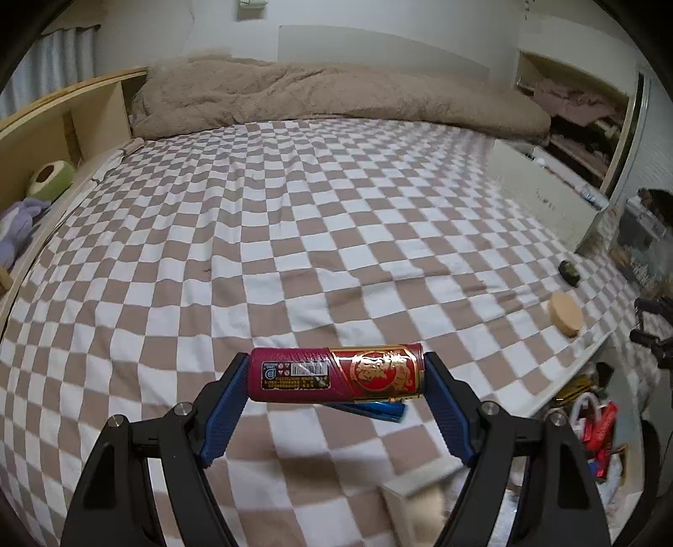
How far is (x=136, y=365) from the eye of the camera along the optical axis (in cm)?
17.7

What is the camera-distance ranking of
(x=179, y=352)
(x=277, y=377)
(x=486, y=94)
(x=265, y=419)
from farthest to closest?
(x=486, y=94) > (x=179, y=352) > (x=265, y=419) > (x=277, y=377)

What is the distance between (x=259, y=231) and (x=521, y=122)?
1.264 metres

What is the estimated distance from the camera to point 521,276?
11.71 inches

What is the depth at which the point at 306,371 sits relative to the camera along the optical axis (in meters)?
0.103

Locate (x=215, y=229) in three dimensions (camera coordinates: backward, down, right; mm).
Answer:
(-318, -80, -159)

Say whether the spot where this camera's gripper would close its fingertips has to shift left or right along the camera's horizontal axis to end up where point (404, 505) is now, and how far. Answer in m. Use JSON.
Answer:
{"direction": "right", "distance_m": 0.037}

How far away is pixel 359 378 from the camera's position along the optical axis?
10.1 cm

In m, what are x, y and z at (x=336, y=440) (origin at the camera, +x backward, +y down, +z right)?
(-0.169, 0.113, 0.002)

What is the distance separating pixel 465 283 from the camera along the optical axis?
282 mm

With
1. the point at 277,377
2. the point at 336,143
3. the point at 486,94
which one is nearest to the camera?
the point at 277,377

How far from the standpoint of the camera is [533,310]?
0.848ft

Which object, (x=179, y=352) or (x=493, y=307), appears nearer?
(x=179, y=352)

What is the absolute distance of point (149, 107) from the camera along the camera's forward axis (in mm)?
528

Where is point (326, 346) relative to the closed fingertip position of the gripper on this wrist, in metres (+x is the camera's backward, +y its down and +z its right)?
(-0.094, 0.016, -0.007)

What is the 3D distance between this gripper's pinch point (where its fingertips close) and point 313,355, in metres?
0.025

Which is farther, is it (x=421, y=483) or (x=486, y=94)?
(x=486, y=94)

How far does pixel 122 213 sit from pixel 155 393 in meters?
0.357

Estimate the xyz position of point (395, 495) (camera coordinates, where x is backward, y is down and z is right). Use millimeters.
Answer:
(-107, 115, 34)

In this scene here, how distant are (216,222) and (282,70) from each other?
759 mm

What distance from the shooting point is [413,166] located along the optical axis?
50.0 centimetres

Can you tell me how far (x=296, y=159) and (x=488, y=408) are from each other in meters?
0.534

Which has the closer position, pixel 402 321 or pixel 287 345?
pixel 287 345

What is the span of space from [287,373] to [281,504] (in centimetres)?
11.7

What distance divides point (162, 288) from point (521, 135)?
4.615 ft

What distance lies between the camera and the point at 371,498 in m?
0.137

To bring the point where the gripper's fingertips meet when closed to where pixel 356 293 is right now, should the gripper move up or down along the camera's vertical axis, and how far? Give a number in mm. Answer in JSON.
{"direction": "up", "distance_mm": 30}
